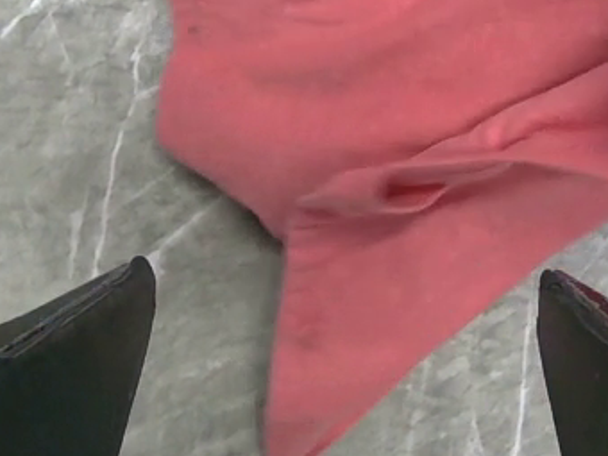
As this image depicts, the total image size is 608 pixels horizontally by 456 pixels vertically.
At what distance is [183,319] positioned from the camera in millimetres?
378

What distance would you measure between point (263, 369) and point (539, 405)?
199 millimetres

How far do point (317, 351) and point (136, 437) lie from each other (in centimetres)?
9.8

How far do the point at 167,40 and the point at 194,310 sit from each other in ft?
0.503

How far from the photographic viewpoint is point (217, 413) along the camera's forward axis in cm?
37.6

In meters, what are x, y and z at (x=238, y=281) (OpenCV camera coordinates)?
(-0.035, 0.029, 0.394)

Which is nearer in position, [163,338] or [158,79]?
[163,338]

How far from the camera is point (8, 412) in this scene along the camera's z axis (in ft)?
0.317

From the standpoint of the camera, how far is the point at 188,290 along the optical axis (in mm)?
382

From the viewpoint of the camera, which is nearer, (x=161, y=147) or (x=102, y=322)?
(x=102, y=322)

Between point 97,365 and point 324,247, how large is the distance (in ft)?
0.734

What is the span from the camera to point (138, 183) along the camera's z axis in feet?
1.251

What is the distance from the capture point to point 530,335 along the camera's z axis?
471mm

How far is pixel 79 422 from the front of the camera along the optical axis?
11.9 centimetres

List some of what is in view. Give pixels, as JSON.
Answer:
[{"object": "shirt", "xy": [480, 70]}]

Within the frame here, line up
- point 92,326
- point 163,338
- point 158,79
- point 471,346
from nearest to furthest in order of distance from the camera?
point 92,326
point 163,338
point 158,79
point 471,346

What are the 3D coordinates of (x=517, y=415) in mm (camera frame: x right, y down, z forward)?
(141, 124, 455)

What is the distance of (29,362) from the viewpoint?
102 millimetres
